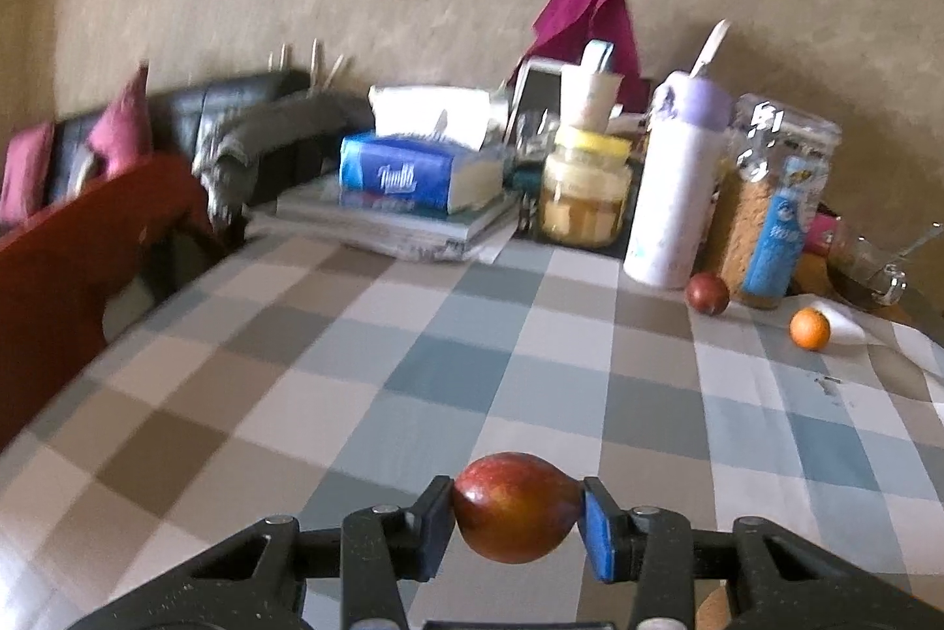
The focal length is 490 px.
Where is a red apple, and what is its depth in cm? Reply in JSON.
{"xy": [514, 506], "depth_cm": 12.0}
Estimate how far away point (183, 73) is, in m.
1.404
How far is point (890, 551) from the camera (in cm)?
20.2
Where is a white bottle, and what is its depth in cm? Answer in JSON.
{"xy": [692, 108], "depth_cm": 32.7}
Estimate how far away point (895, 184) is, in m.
1.168
